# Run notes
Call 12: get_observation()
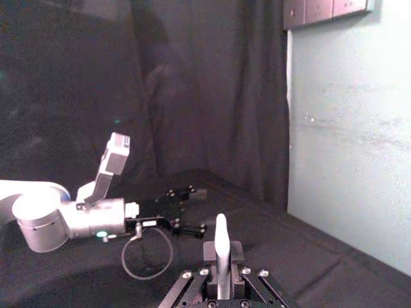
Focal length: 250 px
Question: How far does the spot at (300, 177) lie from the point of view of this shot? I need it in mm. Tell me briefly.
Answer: 954 mm.

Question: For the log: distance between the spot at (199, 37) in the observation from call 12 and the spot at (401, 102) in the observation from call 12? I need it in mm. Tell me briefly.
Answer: Somewhere around 602 mm.

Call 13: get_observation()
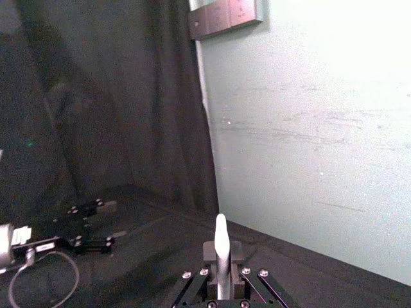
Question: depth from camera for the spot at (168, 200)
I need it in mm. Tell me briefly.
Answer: Depth: 749 mm.

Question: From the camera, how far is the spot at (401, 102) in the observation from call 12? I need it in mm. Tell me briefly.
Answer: 632 mm, roughly.

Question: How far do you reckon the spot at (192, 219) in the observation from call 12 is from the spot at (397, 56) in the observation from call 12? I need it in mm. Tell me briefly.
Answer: Close to 650 mm.

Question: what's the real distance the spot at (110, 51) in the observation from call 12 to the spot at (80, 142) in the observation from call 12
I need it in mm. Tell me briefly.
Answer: Looks like 291 mm.

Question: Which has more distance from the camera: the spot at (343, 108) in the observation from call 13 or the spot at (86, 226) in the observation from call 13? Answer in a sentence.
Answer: That's the spot at (343, 108) in the observation from call 13.

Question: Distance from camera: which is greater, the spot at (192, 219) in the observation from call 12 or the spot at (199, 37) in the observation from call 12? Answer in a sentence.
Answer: The spot at (199, 37) in the observation from call 12 is more distant.

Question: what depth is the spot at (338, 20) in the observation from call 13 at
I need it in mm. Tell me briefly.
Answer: Estimated at 598 mm.

